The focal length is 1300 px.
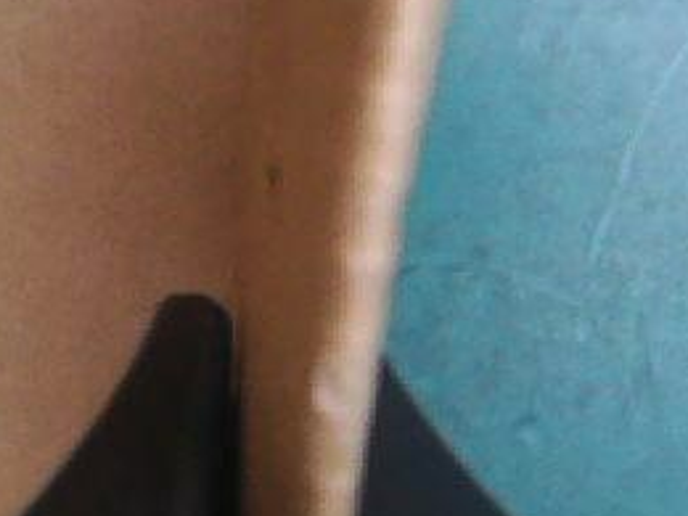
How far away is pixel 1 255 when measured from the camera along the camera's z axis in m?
0.168

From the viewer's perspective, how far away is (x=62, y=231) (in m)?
0.167

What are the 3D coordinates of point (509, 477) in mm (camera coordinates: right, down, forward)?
(22, 29, 190)

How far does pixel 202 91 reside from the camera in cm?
16.2

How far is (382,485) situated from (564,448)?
10.3 centimetres

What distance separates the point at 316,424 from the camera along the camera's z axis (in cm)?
9.5

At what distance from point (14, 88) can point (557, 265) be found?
0.075 m

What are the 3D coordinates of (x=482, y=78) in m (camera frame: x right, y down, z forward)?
(0.018, -0.023, 0.171)

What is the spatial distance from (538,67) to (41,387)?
77 mm

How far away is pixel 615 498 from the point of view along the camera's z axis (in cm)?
19.1

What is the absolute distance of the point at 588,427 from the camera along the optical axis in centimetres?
18.8

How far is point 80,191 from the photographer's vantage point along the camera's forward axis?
0.543 feet

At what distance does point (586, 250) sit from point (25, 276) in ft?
0.243

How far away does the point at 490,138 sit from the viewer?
174mm

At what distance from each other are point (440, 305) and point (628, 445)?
0.106ft

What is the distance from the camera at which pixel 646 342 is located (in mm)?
184

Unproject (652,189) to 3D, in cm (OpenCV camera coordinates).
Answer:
(4.0, -0.9, 17.7)
